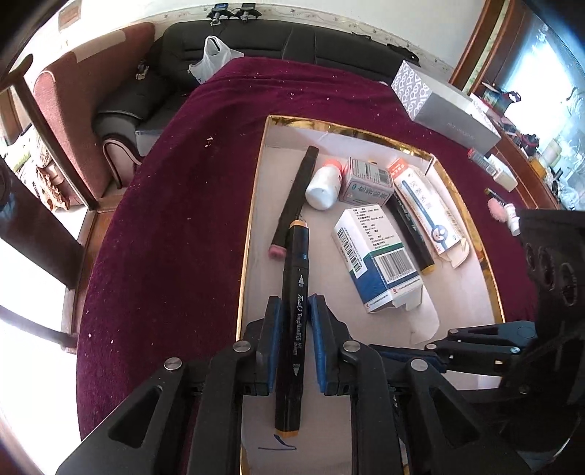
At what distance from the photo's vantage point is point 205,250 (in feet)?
0.527

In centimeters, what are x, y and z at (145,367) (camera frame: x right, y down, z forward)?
(-9.5, 7.7, 10.6)

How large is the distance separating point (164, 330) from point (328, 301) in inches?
4.59

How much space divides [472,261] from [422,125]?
0.384m

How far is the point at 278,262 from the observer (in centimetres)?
16.6

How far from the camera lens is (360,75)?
1071 mm

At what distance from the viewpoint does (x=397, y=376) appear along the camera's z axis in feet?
0.210

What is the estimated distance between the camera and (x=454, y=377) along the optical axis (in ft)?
0.459

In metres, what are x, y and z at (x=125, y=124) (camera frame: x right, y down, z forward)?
(-0.786, -0.578, 0.714)

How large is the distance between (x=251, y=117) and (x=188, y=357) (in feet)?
0.950

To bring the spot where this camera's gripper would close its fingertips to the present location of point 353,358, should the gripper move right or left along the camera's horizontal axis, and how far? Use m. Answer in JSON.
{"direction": "right", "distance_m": 0.021}

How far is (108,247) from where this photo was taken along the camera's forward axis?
13.9 centimetres

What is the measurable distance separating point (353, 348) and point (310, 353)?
0.068 meters

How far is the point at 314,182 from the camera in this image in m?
0.184

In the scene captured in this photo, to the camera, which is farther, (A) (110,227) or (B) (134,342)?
(A) (110,227)

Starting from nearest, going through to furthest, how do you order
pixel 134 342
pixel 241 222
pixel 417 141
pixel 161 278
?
pixel 134 342, pixel 161 278, pixel 241 222, pixel 417 141

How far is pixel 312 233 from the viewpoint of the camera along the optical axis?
18.6cm

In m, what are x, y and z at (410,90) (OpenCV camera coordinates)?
(0.278, -0.374, 0.382)

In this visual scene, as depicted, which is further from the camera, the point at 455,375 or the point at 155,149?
the point at 155,149

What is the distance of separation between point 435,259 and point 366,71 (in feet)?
4.779

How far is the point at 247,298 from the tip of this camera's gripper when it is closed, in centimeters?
3.4

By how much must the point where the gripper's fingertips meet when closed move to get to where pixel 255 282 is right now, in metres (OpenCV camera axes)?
(-0.026, -0.011, 0.024)

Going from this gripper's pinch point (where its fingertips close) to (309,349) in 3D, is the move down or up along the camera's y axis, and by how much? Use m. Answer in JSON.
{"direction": "down", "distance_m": 0.030}

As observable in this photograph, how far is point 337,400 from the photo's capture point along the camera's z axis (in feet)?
0.404

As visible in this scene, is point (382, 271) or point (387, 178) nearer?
point (382, 271)

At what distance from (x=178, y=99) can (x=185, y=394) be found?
4.373 ft

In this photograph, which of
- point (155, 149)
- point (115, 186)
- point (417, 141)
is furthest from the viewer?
point (115, 186)
